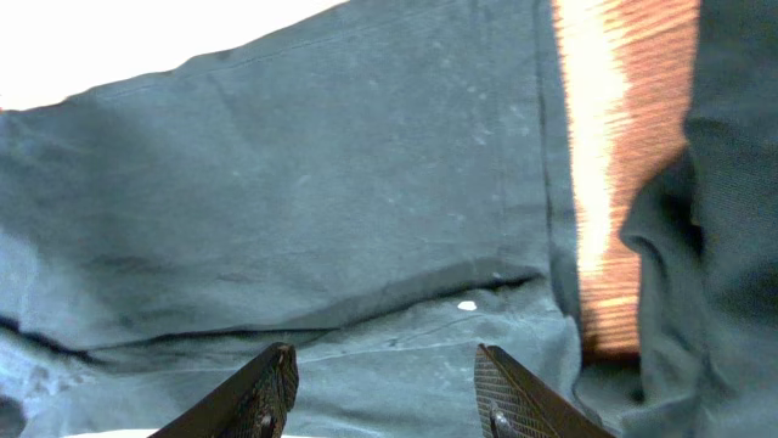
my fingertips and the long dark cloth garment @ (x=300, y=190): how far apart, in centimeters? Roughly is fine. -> 16
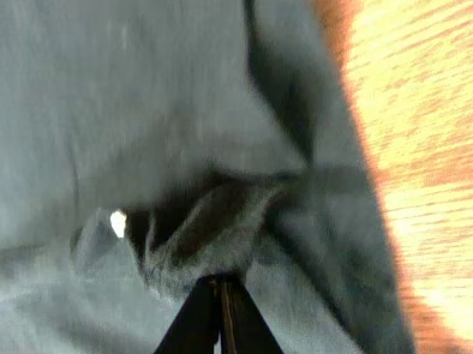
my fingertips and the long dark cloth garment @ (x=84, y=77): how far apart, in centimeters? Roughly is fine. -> 9
